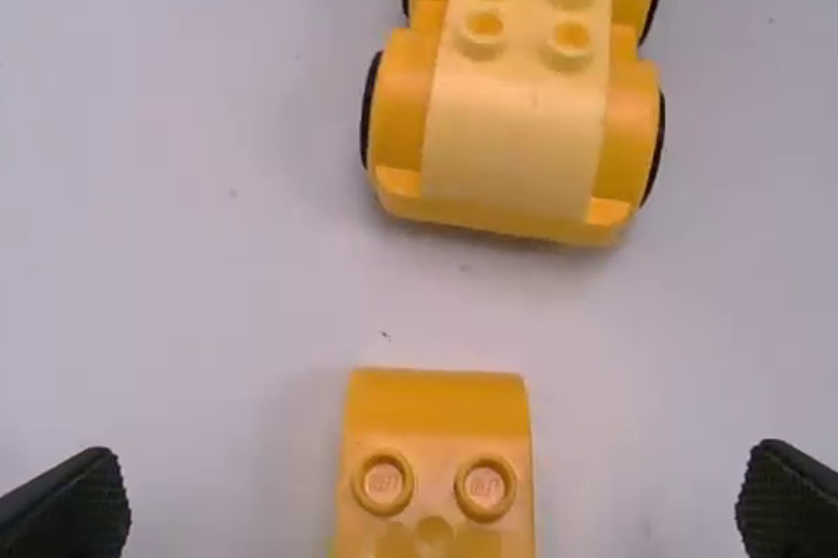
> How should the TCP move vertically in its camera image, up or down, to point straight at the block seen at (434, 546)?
Down
